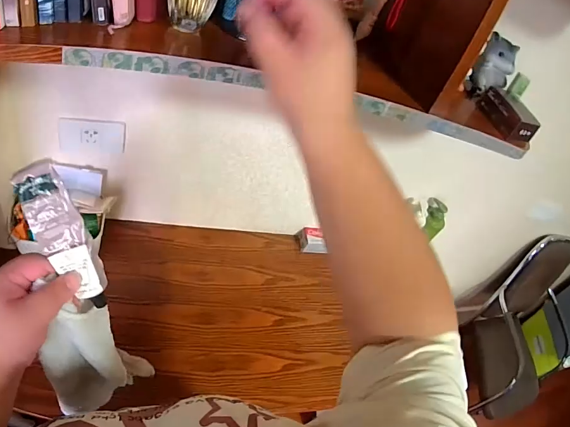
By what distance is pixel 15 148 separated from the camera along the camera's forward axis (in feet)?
1.987

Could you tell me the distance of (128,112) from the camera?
610 millimetres

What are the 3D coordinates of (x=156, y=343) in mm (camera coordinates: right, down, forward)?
(-246, 263, 714)

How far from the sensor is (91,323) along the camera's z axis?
326 mm

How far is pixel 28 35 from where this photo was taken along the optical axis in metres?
0.302

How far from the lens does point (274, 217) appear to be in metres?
0.896

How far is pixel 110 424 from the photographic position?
29.2 centimetres

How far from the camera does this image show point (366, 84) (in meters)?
0.546

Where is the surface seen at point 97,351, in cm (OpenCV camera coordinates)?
(-18.3, 14.4, 34.2)

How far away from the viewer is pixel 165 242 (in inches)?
34.10

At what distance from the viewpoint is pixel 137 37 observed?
36.2cm

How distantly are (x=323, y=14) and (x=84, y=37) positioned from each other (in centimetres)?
25.5

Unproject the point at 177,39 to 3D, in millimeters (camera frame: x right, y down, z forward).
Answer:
(-106, -188, 375)
